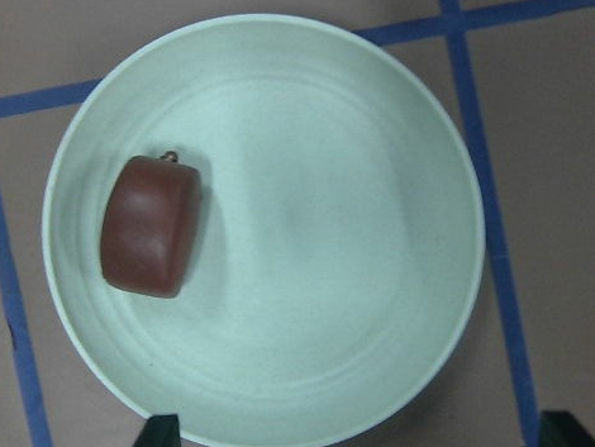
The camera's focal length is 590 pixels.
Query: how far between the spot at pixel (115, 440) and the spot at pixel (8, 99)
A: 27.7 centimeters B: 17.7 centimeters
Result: B
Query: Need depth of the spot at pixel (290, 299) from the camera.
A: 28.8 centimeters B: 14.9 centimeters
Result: A
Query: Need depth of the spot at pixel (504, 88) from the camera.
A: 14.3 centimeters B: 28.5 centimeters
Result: B
